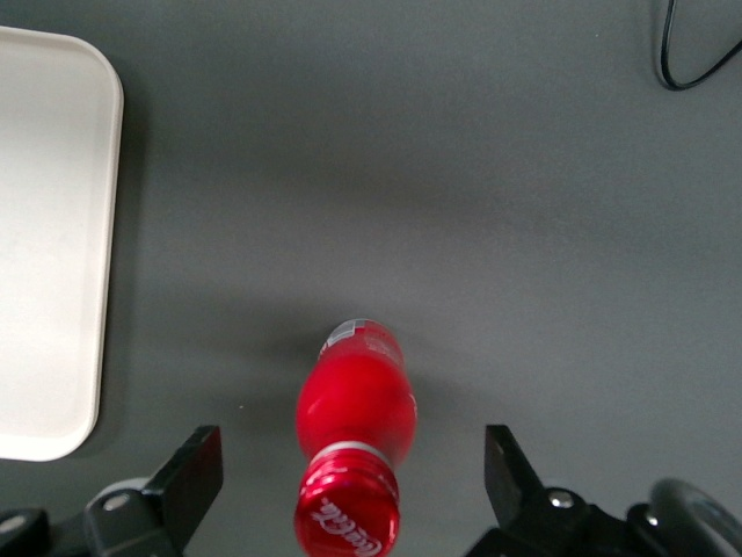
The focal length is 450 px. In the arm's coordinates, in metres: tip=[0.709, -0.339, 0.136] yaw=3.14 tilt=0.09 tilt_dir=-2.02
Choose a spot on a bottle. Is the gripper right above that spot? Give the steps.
Bottle: pixel (354, 400)
Spot straight below the gripper: (348, 432)
Offset right in the picture ≈ 0.002 m
Offset up in the picture ≈ 0.010 m
Picture right, in the arm's axes = (cos(yaw), sin(yaw)) = (cos(3.14), sin(3.14)) = (-1.000, 0.002)
Picture up, in the arm's axes = (-sin(yaw), cos(yaw)) = (-0.002, -1.000)
Move = offset right × picture right + offset up × picture up = 0.002 × (-1.000, 0.002) + 0.010 × (-0.002, -1.000) = (-0.002, -0.010) m
New position = tip + move = (0.709, -0.339) + (-0.002, -0.010) = (0.707, -0.349) m
Length of the move = √((-0.002)² + (-0.010)²) = 0.010 m
Lined up (within 0.02 m)? 0.010 < 0.02, so yes
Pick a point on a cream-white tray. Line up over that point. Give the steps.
Cream-white tray: pixel (48, 232)
Spot straight below the gripper: (348, 432)
Offset right in the picture ≈ -0.191 m
Offset up in the picture ≈ 0.081 m
Picture right, in the arm's axes = (cos(yaw), sin(yaw)) = (cos(3.14), sin(3.14)) = (-1.000, 0.002)
Picture up, in the arm's axes = (-sin(yaw), cos(yaw)) = (-0.002, -1.000)
Move = offset right × picture right + offset up × picture up = -0.191 × (-1.000, 0.002) + 0.081 × (-0.002, -1.000) = (0.191, -0.081) m
New position = tip + move = (0.709, -0.339) + (0.191, -0.081) = (0.900, -0.420) m
Length of the move = √(0.191² + (-0.081)²) = 0.207 m
Lined up before moving (within 0.02 m)? 0.207 ≥ 0.02, so no
